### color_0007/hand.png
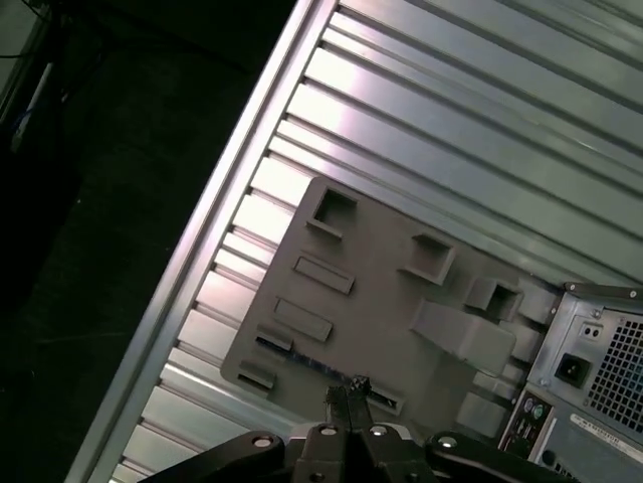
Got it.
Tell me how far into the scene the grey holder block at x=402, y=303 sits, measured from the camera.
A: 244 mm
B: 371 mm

B

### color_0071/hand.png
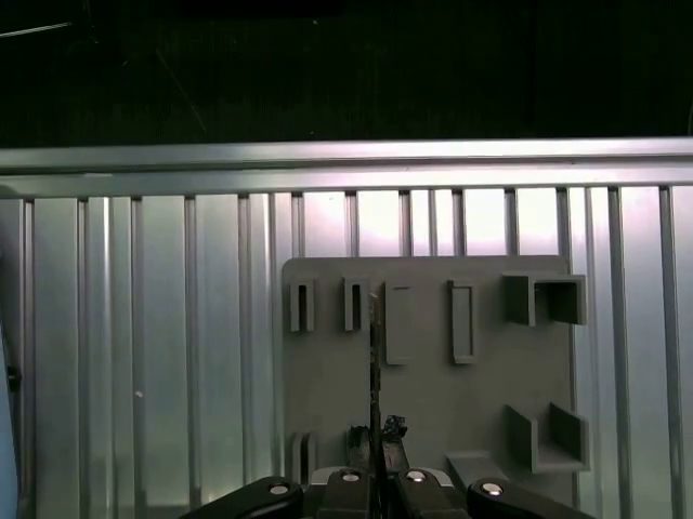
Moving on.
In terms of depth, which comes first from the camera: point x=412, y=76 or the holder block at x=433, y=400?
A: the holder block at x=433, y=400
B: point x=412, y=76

A

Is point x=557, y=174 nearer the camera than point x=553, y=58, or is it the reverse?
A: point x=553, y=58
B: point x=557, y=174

B

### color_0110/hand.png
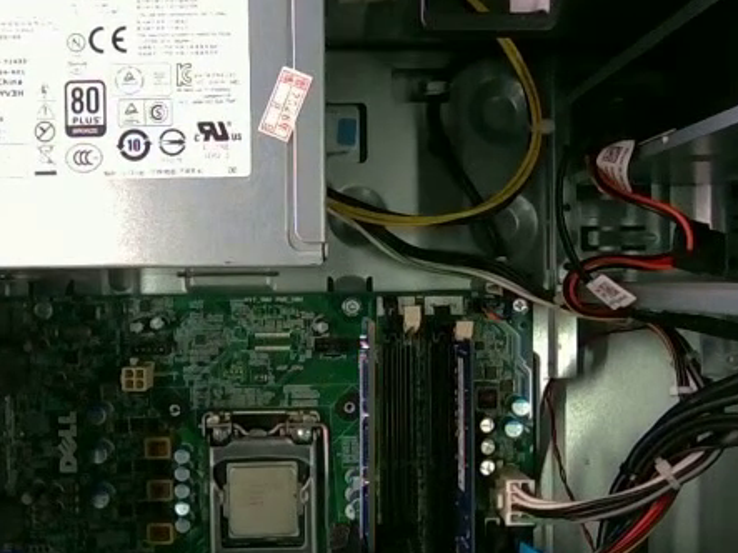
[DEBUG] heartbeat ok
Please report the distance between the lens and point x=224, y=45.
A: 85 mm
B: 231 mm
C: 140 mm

C

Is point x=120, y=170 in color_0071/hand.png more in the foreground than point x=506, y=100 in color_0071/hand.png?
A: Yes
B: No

A

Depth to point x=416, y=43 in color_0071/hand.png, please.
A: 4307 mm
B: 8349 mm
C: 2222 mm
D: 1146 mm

D

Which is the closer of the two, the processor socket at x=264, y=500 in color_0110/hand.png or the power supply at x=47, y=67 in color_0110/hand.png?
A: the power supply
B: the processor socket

A

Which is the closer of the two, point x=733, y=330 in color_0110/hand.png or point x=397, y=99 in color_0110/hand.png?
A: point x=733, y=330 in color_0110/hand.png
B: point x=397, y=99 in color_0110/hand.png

A

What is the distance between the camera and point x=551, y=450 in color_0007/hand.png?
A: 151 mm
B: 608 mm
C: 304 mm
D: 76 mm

C

